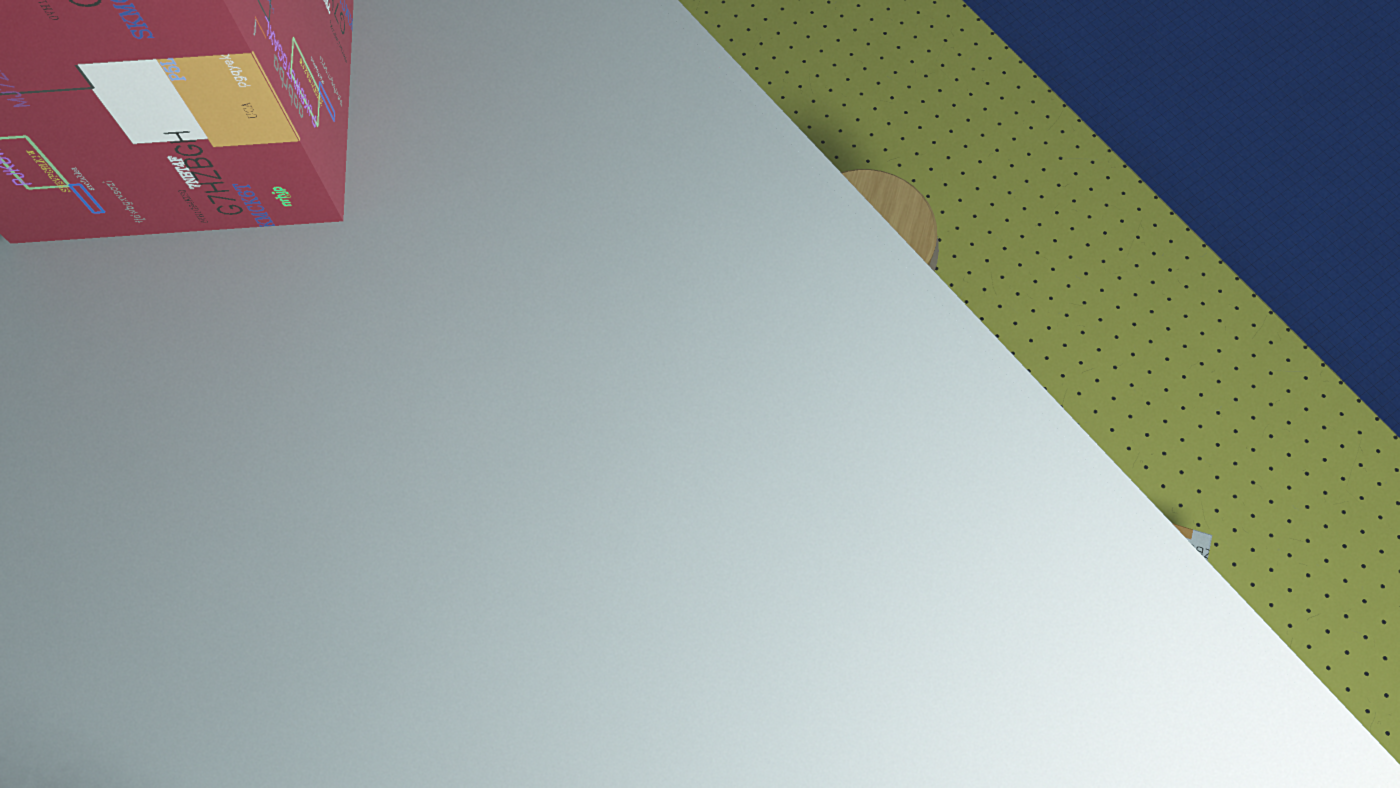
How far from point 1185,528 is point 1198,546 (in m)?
0.012

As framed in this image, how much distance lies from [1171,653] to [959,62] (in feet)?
2.542

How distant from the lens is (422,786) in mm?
245

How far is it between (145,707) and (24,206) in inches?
4.28

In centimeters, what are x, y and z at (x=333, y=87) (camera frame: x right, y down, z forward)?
(-8.1, -6.8, 29.0)

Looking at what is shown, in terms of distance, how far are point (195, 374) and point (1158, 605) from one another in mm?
202

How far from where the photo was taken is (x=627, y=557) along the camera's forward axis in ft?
0.857

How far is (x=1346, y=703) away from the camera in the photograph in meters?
0.782

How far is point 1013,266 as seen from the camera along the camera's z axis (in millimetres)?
898

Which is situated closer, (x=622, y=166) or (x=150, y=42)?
(x=150, y=42)

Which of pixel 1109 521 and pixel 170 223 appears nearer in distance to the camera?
pixel 1109 521

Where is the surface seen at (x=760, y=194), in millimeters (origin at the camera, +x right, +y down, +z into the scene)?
(13, -44, 292)

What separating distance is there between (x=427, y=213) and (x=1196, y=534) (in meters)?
0.579

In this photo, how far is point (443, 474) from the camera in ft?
0.882

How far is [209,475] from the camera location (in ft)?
0.886

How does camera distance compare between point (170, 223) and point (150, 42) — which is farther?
point (170, 223)

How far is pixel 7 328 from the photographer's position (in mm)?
284

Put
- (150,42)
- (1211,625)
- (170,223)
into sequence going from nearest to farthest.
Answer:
(150,42)
(1211,625)
(170,223)

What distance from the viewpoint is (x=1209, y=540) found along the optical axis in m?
0.744

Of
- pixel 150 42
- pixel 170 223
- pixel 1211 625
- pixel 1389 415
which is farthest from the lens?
pixel 1389 415

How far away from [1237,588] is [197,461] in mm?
699

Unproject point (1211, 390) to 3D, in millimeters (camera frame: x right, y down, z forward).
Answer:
(333, -2, 860)

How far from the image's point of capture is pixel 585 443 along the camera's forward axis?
0.271 m
